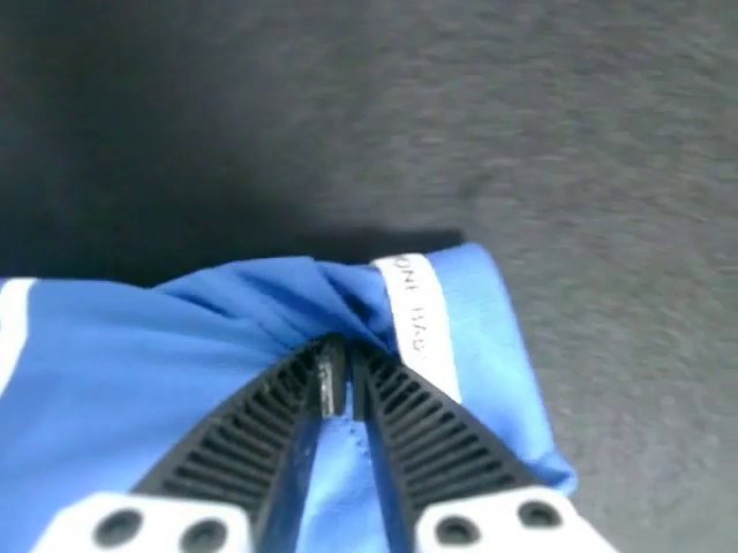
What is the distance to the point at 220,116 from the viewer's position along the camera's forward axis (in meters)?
0.129

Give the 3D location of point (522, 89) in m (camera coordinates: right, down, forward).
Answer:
(0.039, -0.044, 0.129)

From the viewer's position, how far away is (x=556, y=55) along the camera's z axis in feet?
0.423

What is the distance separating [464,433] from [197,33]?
109mm

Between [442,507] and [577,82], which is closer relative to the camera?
[442,507]

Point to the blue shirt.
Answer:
(140, 393)

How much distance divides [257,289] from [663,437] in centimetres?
11.5

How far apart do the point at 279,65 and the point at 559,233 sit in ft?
0.267

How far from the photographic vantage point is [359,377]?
0.401ft

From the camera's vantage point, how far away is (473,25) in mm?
128

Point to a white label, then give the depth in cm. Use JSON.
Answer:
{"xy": [418, 317], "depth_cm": 12.9}

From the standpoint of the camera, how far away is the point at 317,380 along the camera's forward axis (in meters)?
0.120

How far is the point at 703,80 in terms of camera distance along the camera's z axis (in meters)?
0.131

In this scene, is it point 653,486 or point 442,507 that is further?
point 653,486

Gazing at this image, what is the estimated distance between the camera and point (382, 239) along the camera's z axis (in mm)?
134

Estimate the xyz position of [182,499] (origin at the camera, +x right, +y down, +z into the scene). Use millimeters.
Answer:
(-28, 36, 81)

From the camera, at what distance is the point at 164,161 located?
130 millimetres

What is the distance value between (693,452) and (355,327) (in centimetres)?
9.8
